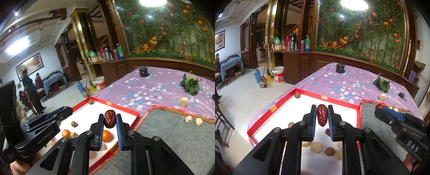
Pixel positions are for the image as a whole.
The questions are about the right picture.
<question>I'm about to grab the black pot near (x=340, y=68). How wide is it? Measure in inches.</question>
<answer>2.4</answer>
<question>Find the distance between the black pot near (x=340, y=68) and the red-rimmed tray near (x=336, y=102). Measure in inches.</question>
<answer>13.7</answer>
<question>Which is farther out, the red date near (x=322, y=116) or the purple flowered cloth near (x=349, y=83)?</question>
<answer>purple flowered cloth</answer>
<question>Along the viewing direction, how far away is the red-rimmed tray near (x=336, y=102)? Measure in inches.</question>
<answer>11.9</answer>
